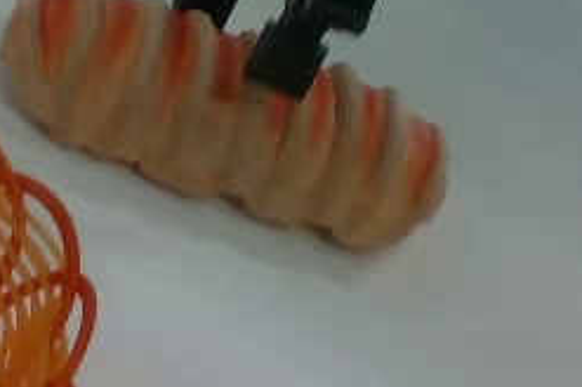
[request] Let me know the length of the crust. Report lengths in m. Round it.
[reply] Approximately 0.13 metres
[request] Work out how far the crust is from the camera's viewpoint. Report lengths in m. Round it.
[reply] Approximately 0.40 metres
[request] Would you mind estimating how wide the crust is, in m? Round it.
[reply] Approximately 0.05 metres
